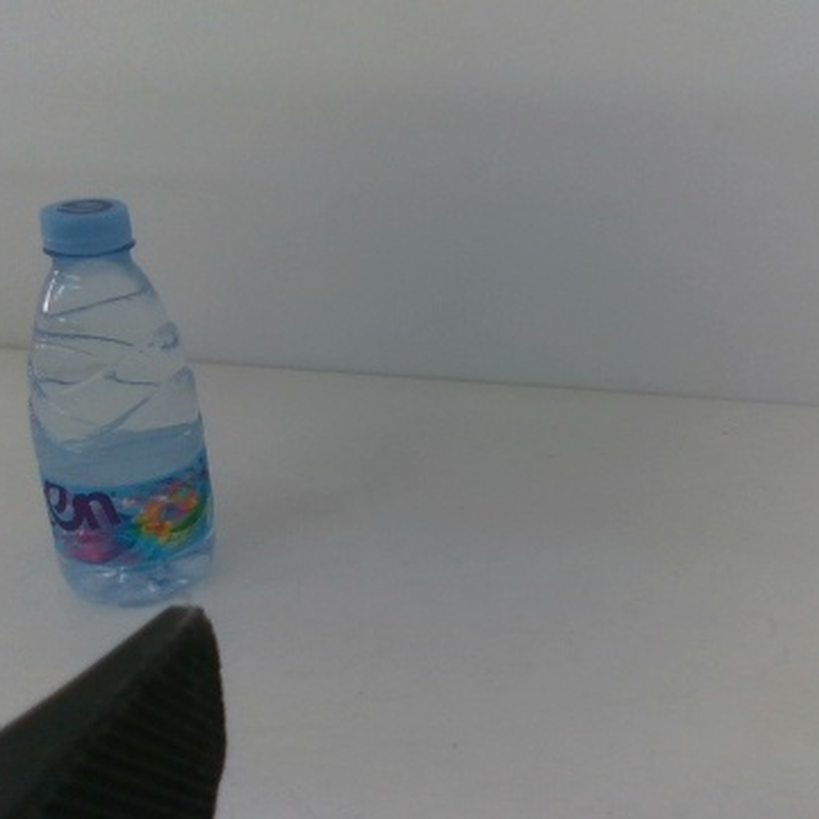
Q: How much reach is still needed along the approach axis to get level with the bottle near column 110, row 376? Answer in centimeters. A rough figure will do.
A: 27 cm more.
Q: What forward advance puts the fingertips level with the round blue cap near column 85, row 224? Answer in centimeters. A rough figure will do.
A: Looks like 28 cm.
Q: Can you confirm the round blue cap near column 85, row 224 lies to the right of the end effector? Answer yes or no.
A: no
Q: Which way should I jog the tool to line it up with the bottle near column 110, row 376, left or right?
A: Left, as far as I can tell.
